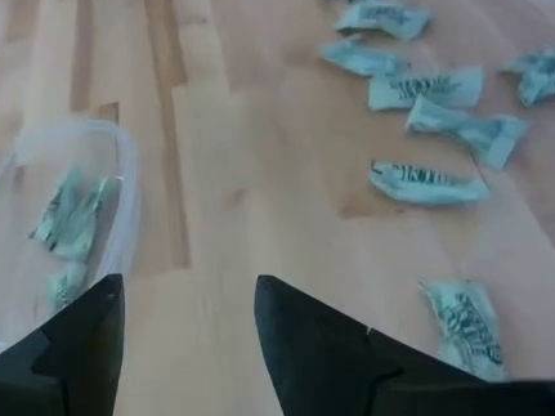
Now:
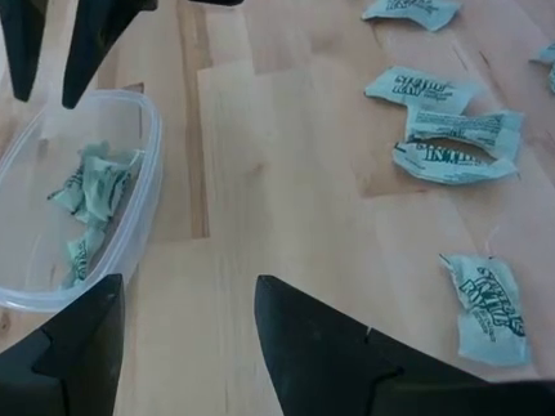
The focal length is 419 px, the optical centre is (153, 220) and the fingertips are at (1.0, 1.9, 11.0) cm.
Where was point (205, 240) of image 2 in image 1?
[187, 270]
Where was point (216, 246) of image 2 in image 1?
[200, 277]
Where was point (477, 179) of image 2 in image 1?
[452, 200]
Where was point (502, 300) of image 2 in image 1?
[480, 328]
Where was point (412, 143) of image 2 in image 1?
[388, 164]
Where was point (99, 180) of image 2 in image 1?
[77, 209]
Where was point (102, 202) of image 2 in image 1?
[81, 234]
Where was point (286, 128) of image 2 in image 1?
[263, 150]
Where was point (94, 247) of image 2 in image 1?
[76, 282]
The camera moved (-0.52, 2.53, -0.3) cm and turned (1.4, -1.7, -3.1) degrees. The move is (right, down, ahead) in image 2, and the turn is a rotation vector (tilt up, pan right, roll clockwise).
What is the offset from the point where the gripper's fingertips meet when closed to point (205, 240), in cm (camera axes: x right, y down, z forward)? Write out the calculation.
Match in image 1: (187, 270)
Lens distortion: small
With the camera's turn undone = (187, 270) rotated by (-1.4, 1.7, 3.1) degrees = (197, 283)
Shift in y = 283 − 240 = 43 px
Pixels from centre = 283 − 220 = 63 px
Depth = (focal length × move down − pixels from centre × move ahead) / shift = (419 × 2.53 − 63 × (-0.3)) / 43 = (1060.07 − (-18.9)) / 43 = 1078.97 / 43 = 25.1 cm
Right of the camera = (x − centre x) × depth / focal length = (205 − 153) × 25.1 / 419 = 3.1 cm
Down from the camera = (y − centre y) × depth / focal length = (240 − 220) × 25.1 / 419 = 1.2 cm
From the fingertips = (right, down, depth) − fingertips = (3.1, 1.2, 25.1) − (1.0, 1.9, 11.0) = (2.1, -0.7, 14.1) cm
If I closed now, would that point be between the fingertips? no
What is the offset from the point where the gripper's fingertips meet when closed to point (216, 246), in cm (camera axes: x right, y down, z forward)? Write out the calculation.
Match in image 1: (200, 277)
Lens distortion: small
With the camera's turn undone = (200, 277) rotated by (-1.4, 1.7, 3.1) degrees = (209, 291)
Shift in y = 291 − 246 = 45 px
Pixels from centre = 291 − 220 = 71 px
Depth = (focal length × move down − pixels from centre × move ahead) / shift = (419 × 2.53 − 71 × (-0.3)) / 45 = (1060.07 − (-21.3)) / 45 = 1081.37 / 45 = 24.0 cm
Right of the camera = (x − centre x) × depth / focal length = (216 − 153) × 24.0 / 419 = 3.6 cm
Down from the camera = (y − centre y) × depth / focal length = (246 − 220) × 24.0 / 419 = 1.5 cm
From the fingertips = (right, down, depth) − fingertips = (3.6, 1.5, 24.0) − (1.0, 1.9, 11.0) = (2.6, -0.4, 13.0) cm
If I closed now, would that point be between the fingertips? no
